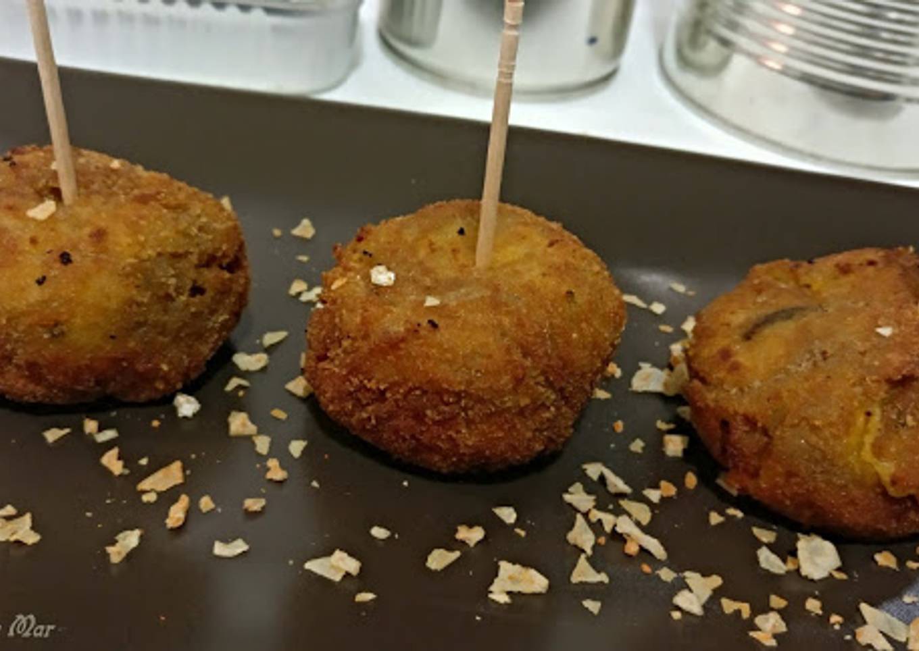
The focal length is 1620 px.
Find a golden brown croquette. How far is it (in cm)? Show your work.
Location: (462, 338)
Endpoints: (308, 357), (625, 316)
Apparent span = sqrt((625 - 308)^2 + (357 - 316)^2) = 320 px
True span ≈ 4.5 cm
Depth = focal length * true span / apparent span = 1620 * 4.5 / 320 = 22.8 cm
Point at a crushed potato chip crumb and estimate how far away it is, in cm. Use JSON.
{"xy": [518, 579], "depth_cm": 22.2}
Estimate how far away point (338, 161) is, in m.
0.29
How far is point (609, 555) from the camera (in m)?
0.23
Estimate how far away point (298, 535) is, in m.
0.23
